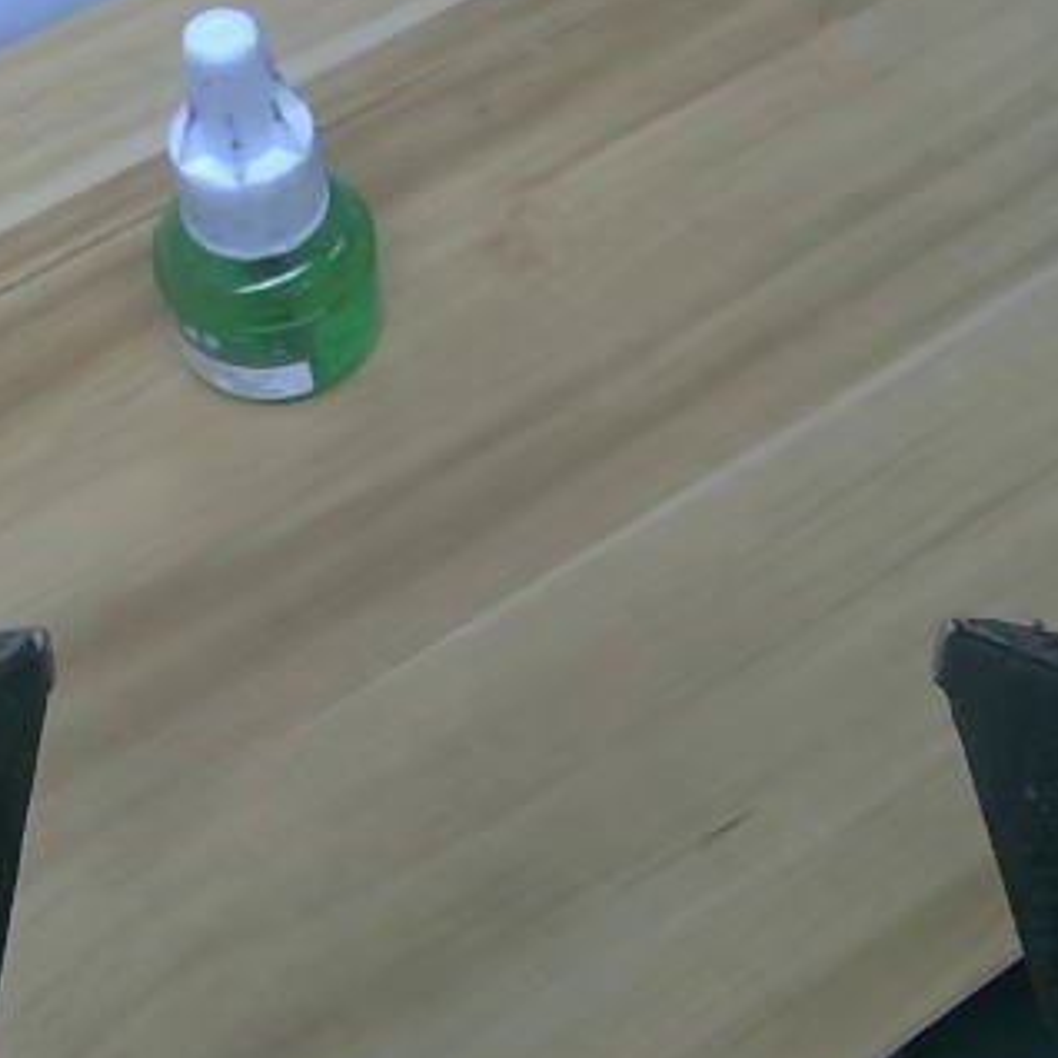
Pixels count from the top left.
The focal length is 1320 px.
Q1. Output the position of the bottle relative to the camera: x, y, z in inches, axes x right, y down, z forward.
A1. [-1.0, -2.4, 10.0]

